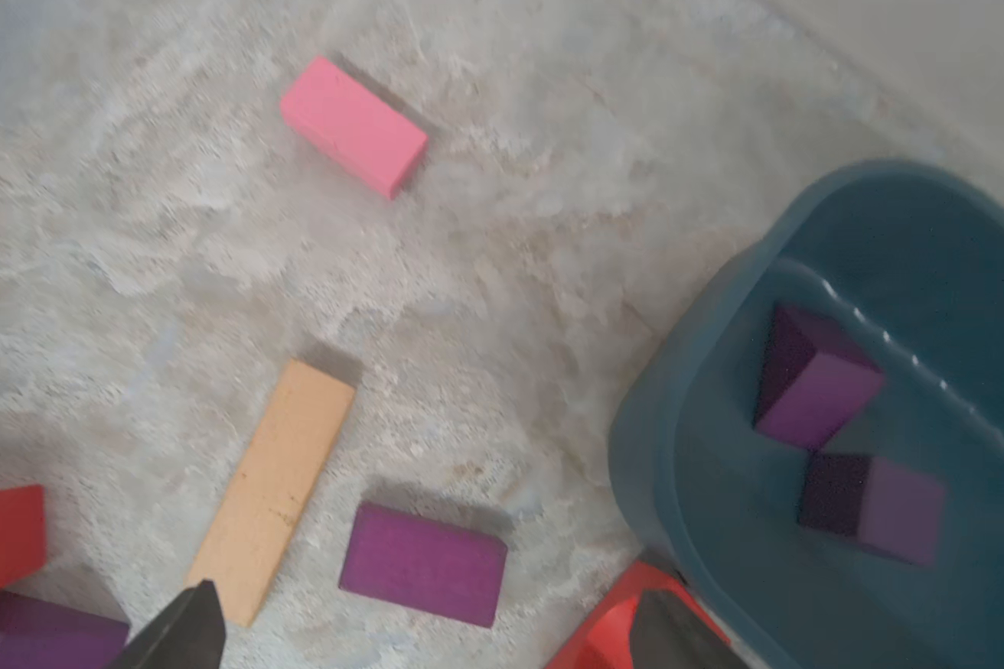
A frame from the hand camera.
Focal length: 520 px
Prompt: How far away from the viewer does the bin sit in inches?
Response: 6.2 inches

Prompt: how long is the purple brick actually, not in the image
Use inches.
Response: 2.3 inches

